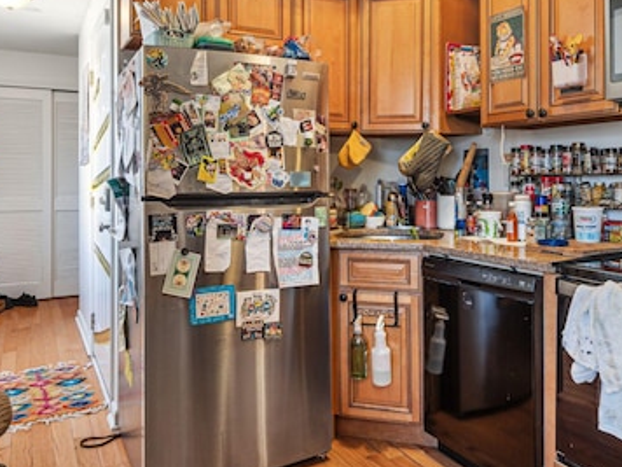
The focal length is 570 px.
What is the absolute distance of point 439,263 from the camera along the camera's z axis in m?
2.34

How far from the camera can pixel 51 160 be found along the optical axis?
223 inches

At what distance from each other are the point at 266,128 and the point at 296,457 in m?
1.35

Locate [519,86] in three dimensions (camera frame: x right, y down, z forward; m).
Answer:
(0.91, -0.64, 2.40)

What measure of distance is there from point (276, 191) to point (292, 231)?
0.58ft

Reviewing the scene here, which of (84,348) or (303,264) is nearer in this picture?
(303,264)

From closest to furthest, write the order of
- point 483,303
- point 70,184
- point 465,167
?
1. point 483,303
2. point 465,167
3. point 70,184

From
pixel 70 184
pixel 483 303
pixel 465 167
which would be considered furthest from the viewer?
pixel 70 184

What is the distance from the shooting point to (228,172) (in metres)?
2.17

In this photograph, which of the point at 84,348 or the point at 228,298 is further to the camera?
the point at 84,348

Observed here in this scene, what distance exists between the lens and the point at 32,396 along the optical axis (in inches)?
130

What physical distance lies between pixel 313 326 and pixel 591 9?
1658 mm

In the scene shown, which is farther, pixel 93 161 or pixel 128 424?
pixel 93 161

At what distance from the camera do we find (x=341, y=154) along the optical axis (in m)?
3.07

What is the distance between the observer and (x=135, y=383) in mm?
2313

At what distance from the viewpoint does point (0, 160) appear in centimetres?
544

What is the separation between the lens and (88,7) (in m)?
4.07

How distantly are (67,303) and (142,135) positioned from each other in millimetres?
4065

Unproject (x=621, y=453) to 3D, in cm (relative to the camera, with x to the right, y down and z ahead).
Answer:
(90, 63, 163)

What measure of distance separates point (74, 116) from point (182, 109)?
13.6 ft

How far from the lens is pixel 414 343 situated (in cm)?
248

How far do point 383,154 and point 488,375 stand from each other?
158 centimetres

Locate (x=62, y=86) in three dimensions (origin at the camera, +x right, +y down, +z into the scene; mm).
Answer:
(-2429, -1446, 5618)
